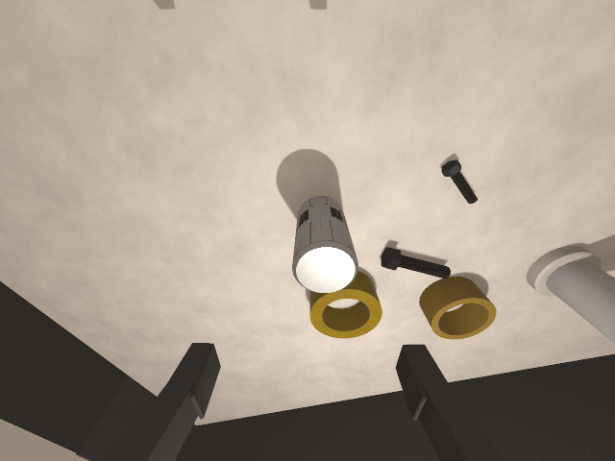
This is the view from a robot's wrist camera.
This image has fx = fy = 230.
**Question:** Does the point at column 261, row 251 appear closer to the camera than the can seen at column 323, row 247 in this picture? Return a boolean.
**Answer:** false

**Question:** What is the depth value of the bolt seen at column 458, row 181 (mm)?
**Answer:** 291 mm

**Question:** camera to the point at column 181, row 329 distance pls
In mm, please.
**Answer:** 462 mm

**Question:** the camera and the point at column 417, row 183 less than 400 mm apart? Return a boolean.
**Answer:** true

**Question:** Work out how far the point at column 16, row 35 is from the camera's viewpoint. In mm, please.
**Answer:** 235 mm

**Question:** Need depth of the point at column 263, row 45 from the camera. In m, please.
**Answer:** 0.24 m

